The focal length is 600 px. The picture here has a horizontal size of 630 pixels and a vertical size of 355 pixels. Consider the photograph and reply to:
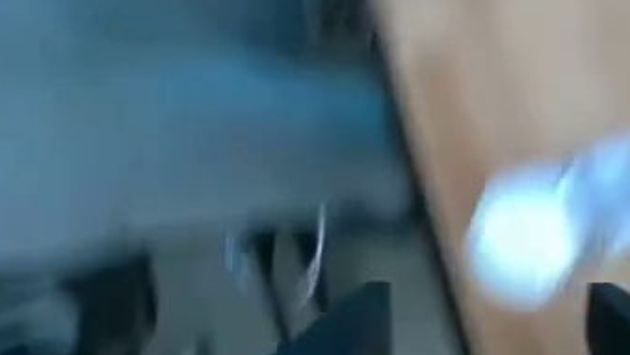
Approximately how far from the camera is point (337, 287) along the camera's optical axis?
1.621 meters

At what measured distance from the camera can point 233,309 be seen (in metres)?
2.004

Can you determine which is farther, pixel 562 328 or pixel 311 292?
pixel 311 292

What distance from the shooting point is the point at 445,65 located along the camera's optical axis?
1.212 ft

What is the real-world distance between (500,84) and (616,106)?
0.235 ft

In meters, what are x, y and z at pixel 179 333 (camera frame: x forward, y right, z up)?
(2.313, -0.480, -0.572)

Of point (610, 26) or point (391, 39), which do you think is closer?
point (610, 26)

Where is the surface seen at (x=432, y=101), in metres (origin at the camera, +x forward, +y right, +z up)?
(0.382, 0.075, 0.049)

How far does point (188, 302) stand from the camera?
87.44 inches

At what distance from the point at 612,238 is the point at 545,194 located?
39mm

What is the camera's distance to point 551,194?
21.5 centimetres

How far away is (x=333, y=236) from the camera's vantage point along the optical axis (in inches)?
62.87

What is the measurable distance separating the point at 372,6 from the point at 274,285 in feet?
4.770

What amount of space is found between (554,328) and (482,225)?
14.6 centimetres

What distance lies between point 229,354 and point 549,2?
1936 mm

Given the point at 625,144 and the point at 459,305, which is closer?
the point at 625,144

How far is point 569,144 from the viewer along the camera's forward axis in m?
0.311

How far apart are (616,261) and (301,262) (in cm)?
136.3

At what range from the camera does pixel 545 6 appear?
0.310 metres

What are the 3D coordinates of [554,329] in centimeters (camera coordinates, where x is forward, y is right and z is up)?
(33.7, 14.2, -9.1)

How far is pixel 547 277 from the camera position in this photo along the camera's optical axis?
0.221 meters

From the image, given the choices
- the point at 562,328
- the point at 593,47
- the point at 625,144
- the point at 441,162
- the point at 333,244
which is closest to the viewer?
the point at 625,144

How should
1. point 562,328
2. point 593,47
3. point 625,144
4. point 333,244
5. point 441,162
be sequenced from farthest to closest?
point 333,244
point 441,162
point 562,328
point 593,47
point 625,144
